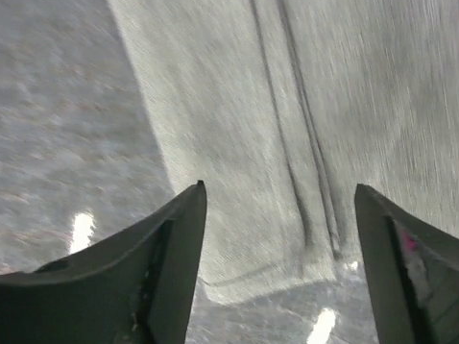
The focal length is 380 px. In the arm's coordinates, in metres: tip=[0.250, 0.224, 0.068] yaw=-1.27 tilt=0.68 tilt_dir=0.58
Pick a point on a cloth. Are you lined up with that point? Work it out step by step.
Cloth: at (299, 39)
Going straight down, the gripper lands at: (304, 157)
Offset right in the picture ≈ -0.002 m
Offset up in the picture ≈ 0.061 m
Picture right, in the arm's axes = (cos(yaw), sin(yaw)) = (cos(-1.27), sin(-1.27)) = (0.296, -0.955)
Picture up, in the arm's axes = (-sin(yaw), cos(yaw)) = (0.955, 0.296)
Move = offset right * picture right + offset up * picture up = -0.002 * (0.296, -0.955) + 0.061 * (0.955, 0.296) = (0.058, 0.020) m
Target = tip + move = (0.250, 0.224) + (0.058, 0.020) = (0.308, 0.244) m
Length of the move = sqrt(0.058^2 + 0.020^2) = 0.061 m
Lined up (within 0.02 m)? 0.061 >= 0.02, so no
